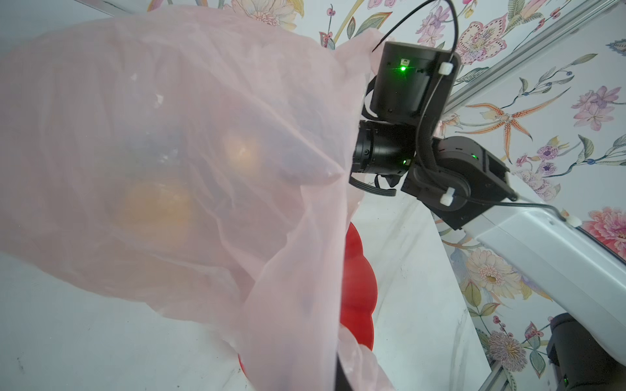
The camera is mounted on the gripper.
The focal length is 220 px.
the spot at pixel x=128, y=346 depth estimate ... 214 mm.
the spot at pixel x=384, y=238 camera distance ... 524 mm.
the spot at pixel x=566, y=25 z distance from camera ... 563 mm.
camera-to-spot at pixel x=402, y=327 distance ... 447 mm.
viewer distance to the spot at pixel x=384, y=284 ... 464 mm.
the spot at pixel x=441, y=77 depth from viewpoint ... 173 mm.
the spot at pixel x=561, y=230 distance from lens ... 182 mm.
